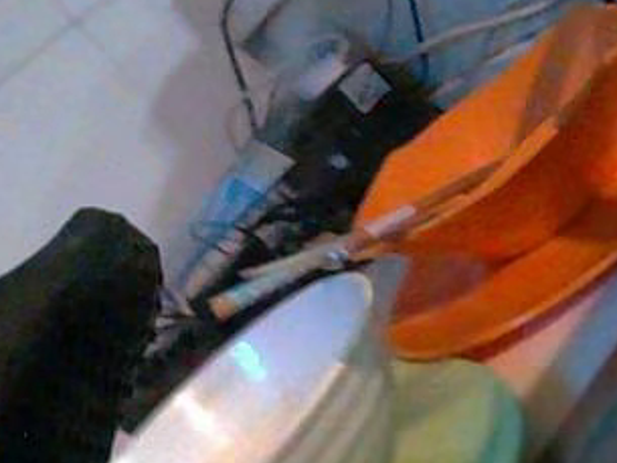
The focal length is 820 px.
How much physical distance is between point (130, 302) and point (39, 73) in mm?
809

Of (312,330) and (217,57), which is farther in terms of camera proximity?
(217,57)

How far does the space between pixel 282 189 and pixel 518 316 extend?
18.18 inches

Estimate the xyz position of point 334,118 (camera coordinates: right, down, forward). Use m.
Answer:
(0.024, -0.104, 0.732)

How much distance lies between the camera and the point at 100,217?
0.314 ft

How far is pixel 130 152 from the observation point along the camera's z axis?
0.865m

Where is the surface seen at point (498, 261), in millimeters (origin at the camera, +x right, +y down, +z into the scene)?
(97, 15, 405)

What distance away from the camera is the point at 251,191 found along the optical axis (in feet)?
2.555

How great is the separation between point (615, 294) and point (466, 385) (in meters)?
0.068

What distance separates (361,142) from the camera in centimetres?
72.7

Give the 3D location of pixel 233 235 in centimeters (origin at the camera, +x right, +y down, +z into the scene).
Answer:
(-7.1, 0.3, 78.1)

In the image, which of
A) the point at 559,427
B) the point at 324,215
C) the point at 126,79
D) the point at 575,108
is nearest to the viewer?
the point at 559,427

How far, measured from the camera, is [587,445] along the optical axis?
250 millimetres

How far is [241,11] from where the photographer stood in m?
0.856

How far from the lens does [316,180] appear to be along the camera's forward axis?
0.750m

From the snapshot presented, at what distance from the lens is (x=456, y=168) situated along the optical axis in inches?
18.70

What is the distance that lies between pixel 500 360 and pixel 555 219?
79 millimetres

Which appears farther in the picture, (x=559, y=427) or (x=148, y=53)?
(x=148, y=53)

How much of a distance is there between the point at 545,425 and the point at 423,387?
0.249 ft

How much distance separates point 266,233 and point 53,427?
67.9cm

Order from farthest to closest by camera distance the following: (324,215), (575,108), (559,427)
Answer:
(324,215), (575,108), (559,427)

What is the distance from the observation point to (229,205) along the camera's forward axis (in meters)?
0.802

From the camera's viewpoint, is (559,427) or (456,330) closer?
(559,427)
